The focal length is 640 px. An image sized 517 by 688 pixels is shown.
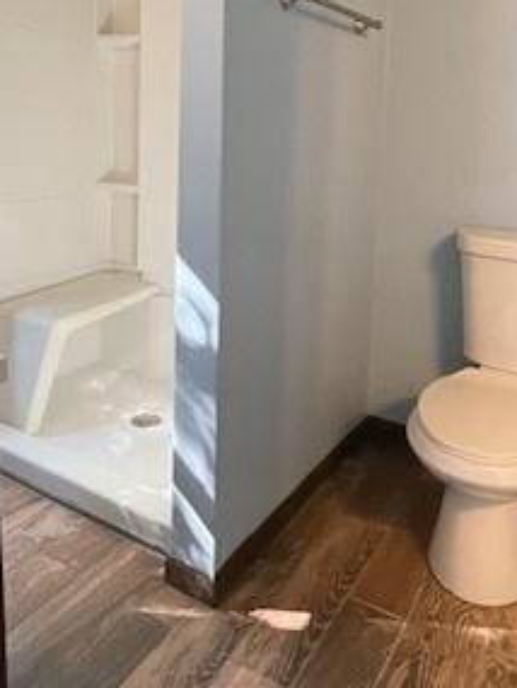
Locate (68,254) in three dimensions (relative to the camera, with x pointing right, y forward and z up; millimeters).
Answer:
(-853, 2822, 427)

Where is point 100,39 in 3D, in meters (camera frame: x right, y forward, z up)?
(-0.71, 2.62, 1.37)

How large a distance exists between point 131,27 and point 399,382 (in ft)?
6.19

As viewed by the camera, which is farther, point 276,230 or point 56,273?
point 56,273

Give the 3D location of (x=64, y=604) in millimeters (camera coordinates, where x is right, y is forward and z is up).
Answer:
(-485, 1732, -617)

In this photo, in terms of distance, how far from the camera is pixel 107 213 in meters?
2.94

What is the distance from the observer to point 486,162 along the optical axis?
2.07 meters

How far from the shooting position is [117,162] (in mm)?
2877

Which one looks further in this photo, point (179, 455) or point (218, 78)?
point (179, 455)

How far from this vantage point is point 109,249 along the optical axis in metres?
3.00

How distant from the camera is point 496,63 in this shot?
77.2 inches

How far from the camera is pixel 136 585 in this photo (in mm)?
1802

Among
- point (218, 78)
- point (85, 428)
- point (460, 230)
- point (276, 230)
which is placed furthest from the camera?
point (85, 428)

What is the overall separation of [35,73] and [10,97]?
158 mm

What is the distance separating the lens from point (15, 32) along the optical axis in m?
2.30

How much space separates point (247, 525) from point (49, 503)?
699 mm

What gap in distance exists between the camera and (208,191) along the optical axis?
1.42 meters

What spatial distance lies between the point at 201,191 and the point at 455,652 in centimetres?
121

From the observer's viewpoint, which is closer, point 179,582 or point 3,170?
point 179,582

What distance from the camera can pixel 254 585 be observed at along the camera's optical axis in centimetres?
182

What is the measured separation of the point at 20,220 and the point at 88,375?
2.32 feet

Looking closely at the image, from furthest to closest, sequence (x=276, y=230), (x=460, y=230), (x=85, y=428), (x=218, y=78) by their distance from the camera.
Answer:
(x=85, y=428), (x=460, y=230), (x=276, y=230), (x=218, y=78)

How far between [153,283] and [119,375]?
417mm
